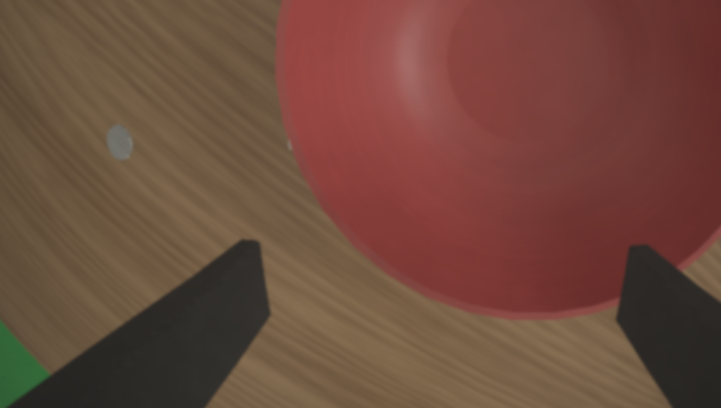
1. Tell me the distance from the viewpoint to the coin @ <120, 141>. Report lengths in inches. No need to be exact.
roughly 8 in
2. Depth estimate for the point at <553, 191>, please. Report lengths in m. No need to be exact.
roughly 0.16 m
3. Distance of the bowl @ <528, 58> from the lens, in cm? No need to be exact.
roughly 15 cm
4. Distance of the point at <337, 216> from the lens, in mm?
roughly 129 mm
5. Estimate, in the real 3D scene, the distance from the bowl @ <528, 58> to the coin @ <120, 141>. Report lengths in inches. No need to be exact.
roughly 8 in
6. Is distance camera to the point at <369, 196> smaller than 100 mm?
no
